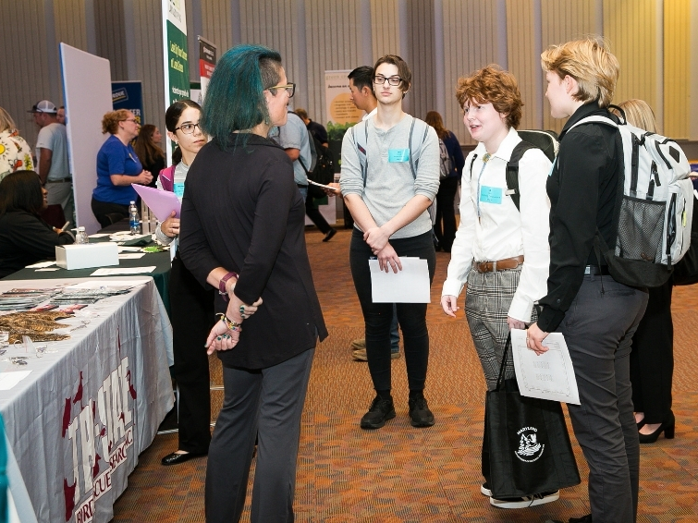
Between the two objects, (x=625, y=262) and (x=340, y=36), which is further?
(x=340, y=36)

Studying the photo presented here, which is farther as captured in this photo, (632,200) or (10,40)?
(10,40)

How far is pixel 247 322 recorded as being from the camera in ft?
6.99

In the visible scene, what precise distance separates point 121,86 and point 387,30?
4.28 m

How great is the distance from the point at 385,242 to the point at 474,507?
1.10 metres

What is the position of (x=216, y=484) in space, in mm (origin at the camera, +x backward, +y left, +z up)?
(-2267, 356, -601)

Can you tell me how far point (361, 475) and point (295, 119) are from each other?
468 centimetres

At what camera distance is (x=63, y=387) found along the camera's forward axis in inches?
91.4

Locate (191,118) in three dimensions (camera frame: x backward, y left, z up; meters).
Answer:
(-3.36, 0.63, 0.57)

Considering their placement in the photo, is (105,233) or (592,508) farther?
(105,233)

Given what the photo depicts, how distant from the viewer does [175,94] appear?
4.11m

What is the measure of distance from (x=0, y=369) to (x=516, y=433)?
4.74 feet

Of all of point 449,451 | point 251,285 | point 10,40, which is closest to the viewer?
point 251,285

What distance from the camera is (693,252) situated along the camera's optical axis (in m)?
2.82

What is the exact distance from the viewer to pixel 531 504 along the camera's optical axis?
8.85 ft

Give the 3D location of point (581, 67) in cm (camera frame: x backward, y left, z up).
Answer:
(-211, -59, 49)

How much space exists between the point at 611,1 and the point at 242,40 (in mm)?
5831

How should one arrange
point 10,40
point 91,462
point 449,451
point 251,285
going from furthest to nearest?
point 10,40 → point 449,451 → point 91,462 → point 251,285

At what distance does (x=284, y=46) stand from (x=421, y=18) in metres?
2.17

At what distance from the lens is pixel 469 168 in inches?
106

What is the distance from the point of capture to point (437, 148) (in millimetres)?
3518

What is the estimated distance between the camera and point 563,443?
2.51 metres

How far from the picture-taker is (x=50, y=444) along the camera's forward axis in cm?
219
